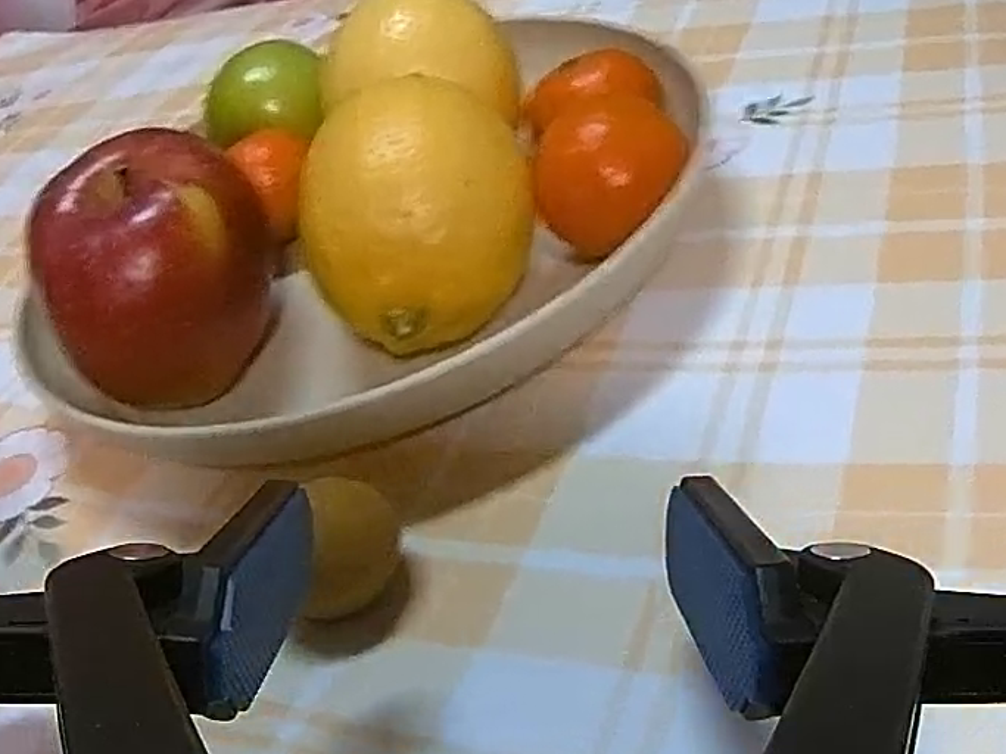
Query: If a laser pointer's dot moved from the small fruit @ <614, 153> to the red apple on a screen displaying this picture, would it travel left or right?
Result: left
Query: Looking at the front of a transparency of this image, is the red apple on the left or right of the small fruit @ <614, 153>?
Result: left
